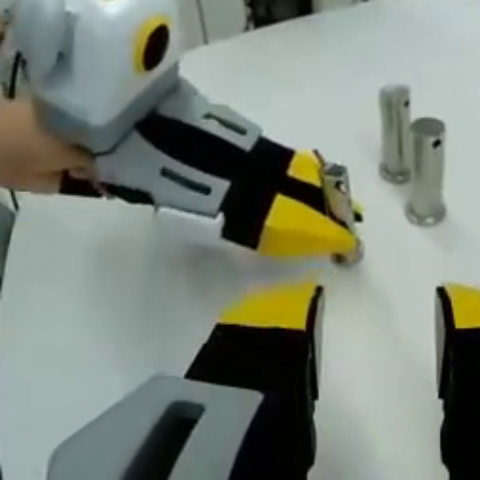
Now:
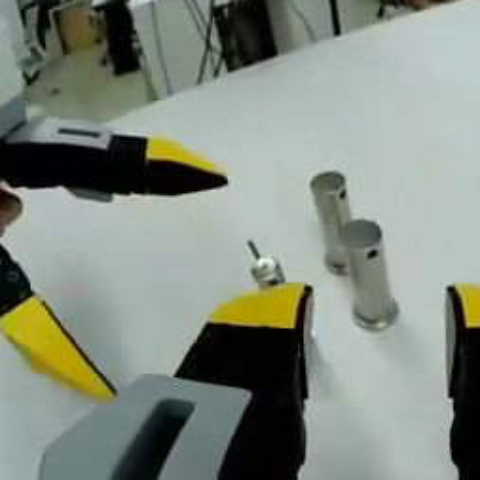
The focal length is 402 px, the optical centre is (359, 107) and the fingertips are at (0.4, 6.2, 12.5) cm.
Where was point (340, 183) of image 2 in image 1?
[405, 93]
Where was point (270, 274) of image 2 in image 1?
[337, 175]
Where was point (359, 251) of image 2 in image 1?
[425, 140]
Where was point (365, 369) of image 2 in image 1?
[417, 258]
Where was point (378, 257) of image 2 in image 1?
[440, 147]
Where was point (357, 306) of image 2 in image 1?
[411, 204]
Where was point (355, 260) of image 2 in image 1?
[420, 150]
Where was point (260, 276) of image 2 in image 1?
[329, 175]
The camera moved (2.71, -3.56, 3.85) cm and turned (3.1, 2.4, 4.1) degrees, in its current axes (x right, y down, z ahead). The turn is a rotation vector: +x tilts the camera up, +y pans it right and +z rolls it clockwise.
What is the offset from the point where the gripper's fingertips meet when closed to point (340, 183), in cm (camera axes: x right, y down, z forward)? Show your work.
Match in image 1: (405, 93)
Lens distortion: small
Corrected for the turn = (405, 93) rotated by (-3.1, -2.4, -4.1) degrees = (388, 112)
Disparity in y = 112 − 183 = -71 px
Pixels from centre = 112 − 107 = 5 px
Depth = (focal length × move down − pixels from centre × move ahead) ÷ disparity = (402 × (-3.56) − 5 × 3.85) ÷ (-71) = (-1431.12 − 19.25) ÷ (-71) = -1450.37 ÷ (-71) = 20.4 cm
Right of the camera = (x − centre x) × depth ÷ focal length = (340 − 359) × 20.4 ÷ 402 = -1.0 cm
Down from the camera = (y − centre y) × depth ÷ focal length = (183 − 107) × 20.4 ÷ 402 = 3.9 cm
From the fingertips = (right, down, depth) − fingertips = (-1.0, 3.9, 20.4) − (0.4, 6.2, 12.5) = (-1.4, -2.3, 7.9) cm
Between the fingers? no
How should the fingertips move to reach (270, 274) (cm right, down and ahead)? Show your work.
Match in image 1: (337, 175)
Lens distortion: too large to triangulate
Estimated depth ≈ 15.8 cm
Right of the camera ≈ -3.8 cm
Down from the camera ≈ 7.1 cm
From the fingertips = (right, down, depth) − fingertips = (-3.8, 7.1, 15.8) − (0.4, 6.2, 12.5) = (-4.2, 0.9, 3.3) cm
Between the fingers? no
